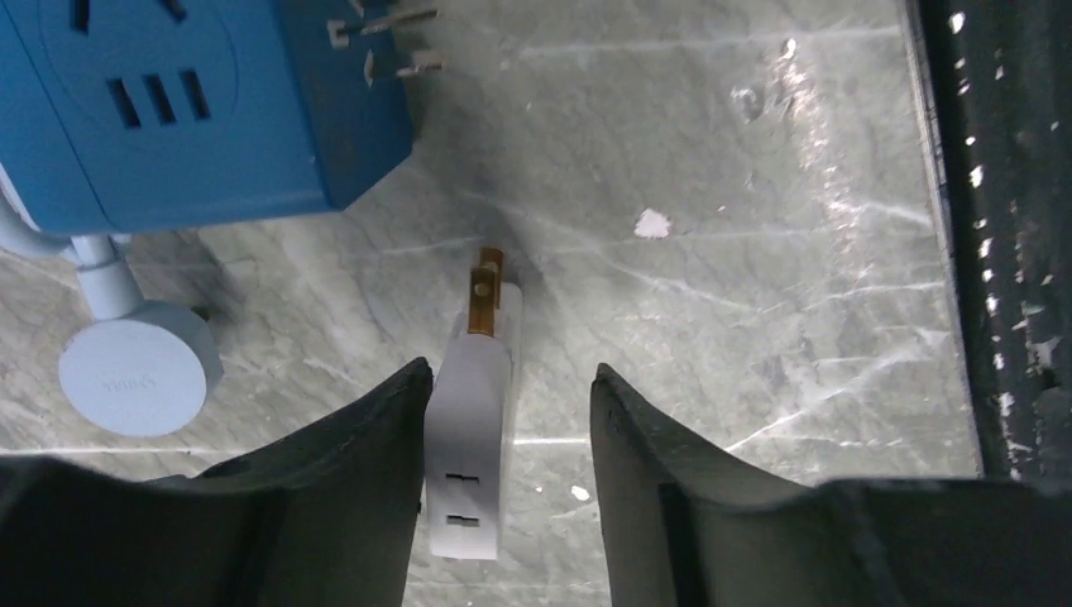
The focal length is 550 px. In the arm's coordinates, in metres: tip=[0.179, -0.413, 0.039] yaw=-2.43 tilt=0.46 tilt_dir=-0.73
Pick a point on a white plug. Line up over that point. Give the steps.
White plug: at (474, 395)
Where the gripper would land: (512, 370)
Gap right in the image ≈ -0.005 m
Gap up in the image ≈ 0.015 m, after correcting for the viewing angle (in raw pixels, the point is below the landing spot)
Image right, in the arm's axes = (cos(yaw), sin(yaw)) = (cos(-2.43), sin(-2.43)) = (-0.757, -0.653)
Image up, in the arm's axes = (-sin(yaw), cos(yaw)) = (0.653, -0.757)
Move = gap right · image right + gap up · image up = -0.005 · (-0.757, -0.653) + 0.015 · (0.653, -0.757) = (0.014, -0.008) m
Goal = tip + move = (0.179, -0.413) + (0.014, -0.008) = (0.193, -0.421) m
Length of the move = √(0.014² + (-0.008)²) = 0.016 m
Lined up before moving (within 0.02 m)? 0.016 < 0.02, so yes
